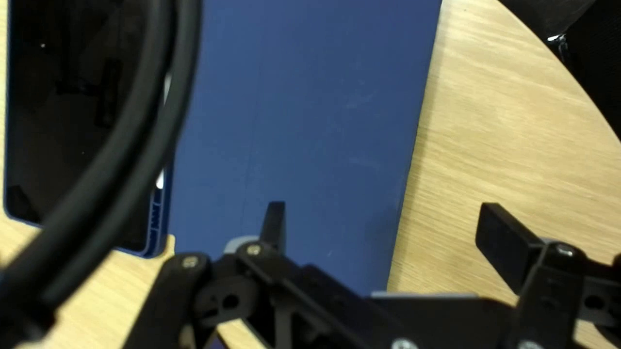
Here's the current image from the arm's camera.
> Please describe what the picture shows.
The picture shows a flat blue rectangular object beside a device with a dark, glossy surface on a light wooden table, with black gripper fingers at the bottom and blurred black cables at the left.
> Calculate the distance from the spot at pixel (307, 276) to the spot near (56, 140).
14.0 inches
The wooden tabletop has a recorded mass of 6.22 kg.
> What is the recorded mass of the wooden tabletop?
6.22 kg
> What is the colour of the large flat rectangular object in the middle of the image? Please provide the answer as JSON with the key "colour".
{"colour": "blue"}
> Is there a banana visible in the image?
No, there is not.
